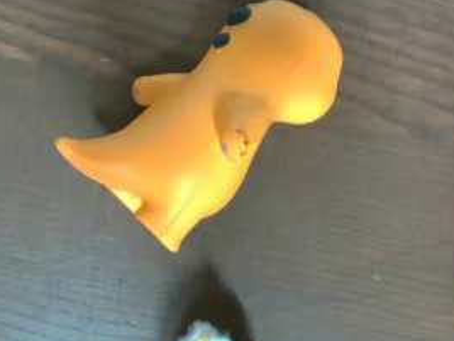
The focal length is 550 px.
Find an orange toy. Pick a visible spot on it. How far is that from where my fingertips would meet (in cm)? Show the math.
Where the fingertips would meet: at (207, 290), depth: about 9.5 cm
Orange toy: at (168, 163), depth: about 24.4 cm
Ahead = object depth - fingertip depth = 24.4 - 9.5 = 14.9 cm
Right of the fingertips: about -1.9 cm
Down from the fingertips: about -0.4 cm
Total distance = sqrt(ahead^2 + right^2 + down^2) = sqrt(14.9^2 + (-1.9)^2 + (-0.4)^2) = 15.0 cm
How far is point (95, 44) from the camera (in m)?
0.316
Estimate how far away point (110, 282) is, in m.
0.285
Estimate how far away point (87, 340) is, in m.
0.276
